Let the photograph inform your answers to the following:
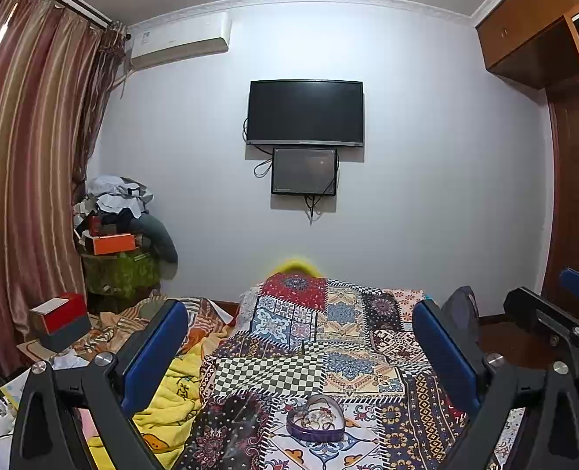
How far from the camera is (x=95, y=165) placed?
69.65 inches

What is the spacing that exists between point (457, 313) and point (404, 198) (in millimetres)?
857

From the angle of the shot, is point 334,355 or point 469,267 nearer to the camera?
point 334,355

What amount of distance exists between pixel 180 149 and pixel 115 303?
114.7cm

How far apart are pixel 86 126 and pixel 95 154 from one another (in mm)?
286

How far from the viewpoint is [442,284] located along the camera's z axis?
167.6 centimetres

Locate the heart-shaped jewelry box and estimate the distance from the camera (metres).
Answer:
(316, 418), 0.388 metres

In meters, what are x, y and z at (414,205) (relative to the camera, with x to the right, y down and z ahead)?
(0.809, -0.188, 1.619)

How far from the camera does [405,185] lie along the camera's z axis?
160.6 cm

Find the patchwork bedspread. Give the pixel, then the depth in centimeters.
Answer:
(356,338), 81.8 centimeters

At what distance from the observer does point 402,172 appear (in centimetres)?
159.6

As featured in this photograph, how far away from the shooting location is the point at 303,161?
62.41 inches

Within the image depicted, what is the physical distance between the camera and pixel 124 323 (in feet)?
2.991

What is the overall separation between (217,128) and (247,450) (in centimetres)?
176.5

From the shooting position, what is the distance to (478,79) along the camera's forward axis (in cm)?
141.2

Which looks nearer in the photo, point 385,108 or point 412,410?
point 412,410

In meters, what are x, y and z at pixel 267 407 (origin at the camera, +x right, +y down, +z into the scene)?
(-0.044, 0.328, 0.435)

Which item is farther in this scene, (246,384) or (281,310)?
(281,310)

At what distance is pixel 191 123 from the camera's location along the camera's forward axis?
1.689 meters
